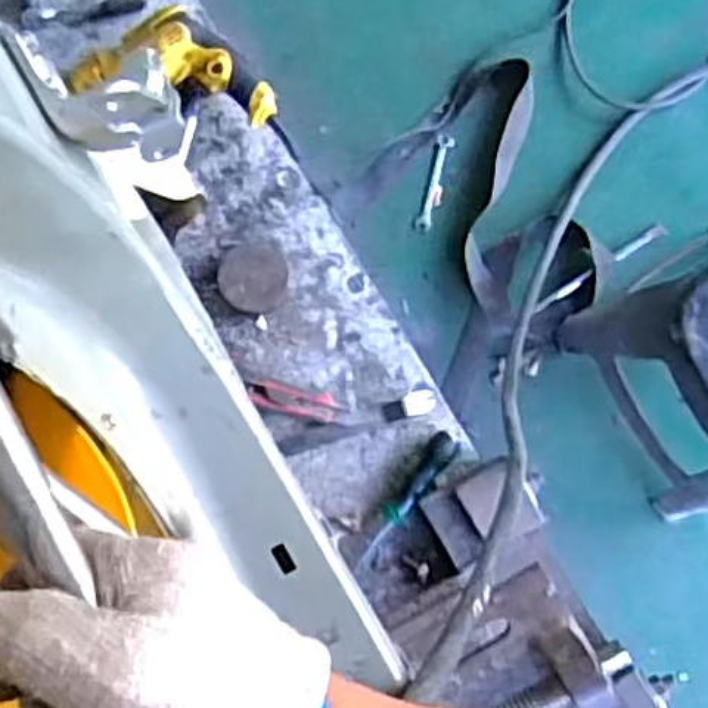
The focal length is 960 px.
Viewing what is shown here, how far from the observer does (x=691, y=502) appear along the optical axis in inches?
57.84

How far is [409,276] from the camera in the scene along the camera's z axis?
165.2cm

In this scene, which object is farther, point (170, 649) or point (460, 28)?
point (460, 28)

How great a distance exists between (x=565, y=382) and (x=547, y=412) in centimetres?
5.9

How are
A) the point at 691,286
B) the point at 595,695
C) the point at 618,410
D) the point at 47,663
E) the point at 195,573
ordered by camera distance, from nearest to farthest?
1. the point at 47,663
2. the point at 195,573
3. the point at 595,695
4. the point at 691,286
5. the point at 618,410

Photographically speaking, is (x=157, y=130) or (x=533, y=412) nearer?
(x=157, y=130)

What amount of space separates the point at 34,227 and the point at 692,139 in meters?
1.374

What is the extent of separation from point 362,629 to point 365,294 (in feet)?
1.758

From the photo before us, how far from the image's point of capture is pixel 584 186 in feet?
5.308

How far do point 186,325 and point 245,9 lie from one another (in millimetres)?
1279

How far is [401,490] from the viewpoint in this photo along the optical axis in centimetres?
108.5

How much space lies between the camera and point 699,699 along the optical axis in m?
1.550

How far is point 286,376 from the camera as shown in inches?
44.05

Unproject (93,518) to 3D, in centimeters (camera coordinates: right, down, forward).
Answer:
(-10.3, 6.5, 38.1)

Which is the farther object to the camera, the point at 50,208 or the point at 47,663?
the point at 50,208

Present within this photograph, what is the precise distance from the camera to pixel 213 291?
1.124 m

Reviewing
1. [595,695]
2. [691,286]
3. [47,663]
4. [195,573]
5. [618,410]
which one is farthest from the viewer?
[618,410]

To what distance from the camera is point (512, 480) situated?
0.933 metres

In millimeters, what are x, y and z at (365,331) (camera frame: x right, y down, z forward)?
(13, -26, 1103)

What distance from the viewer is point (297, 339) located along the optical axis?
1119 mm

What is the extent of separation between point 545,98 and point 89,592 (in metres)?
1.472

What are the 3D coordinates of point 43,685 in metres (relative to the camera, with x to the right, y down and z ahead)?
(-0.097, 0.104, 0.300)

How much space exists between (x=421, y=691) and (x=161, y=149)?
377 mm
